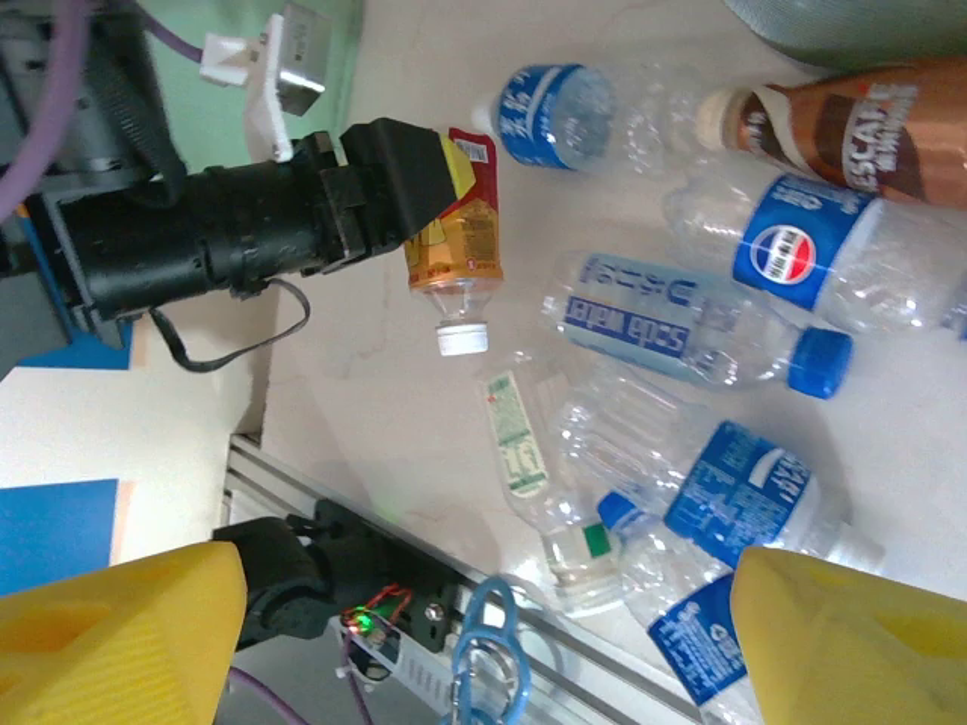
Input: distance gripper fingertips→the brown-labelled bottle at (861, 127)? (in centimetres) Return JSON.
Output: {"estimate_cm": 25.9}
